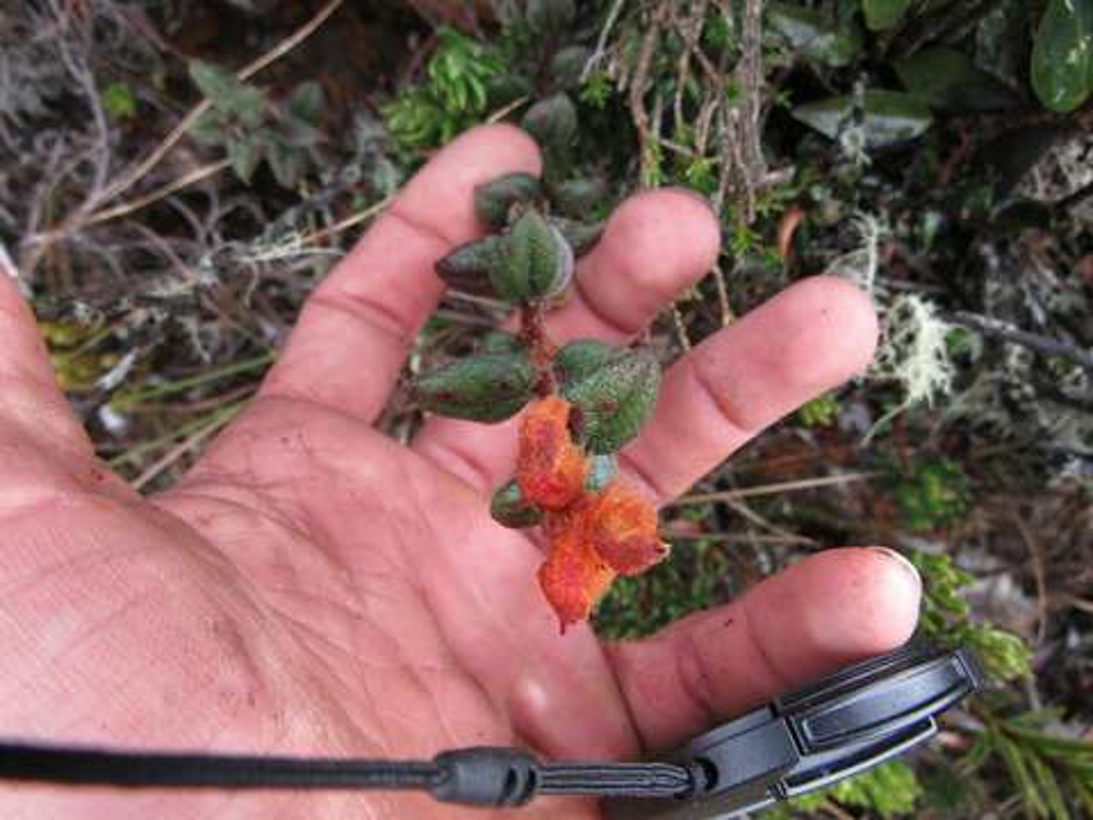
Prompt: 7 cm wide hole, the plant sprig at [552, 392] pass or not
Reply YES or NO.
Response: YES

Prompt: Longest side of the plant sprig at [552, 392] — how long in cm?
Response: around 6.7 cm

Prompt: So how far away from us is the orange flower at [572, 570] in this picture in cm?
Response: around 25.2 cm

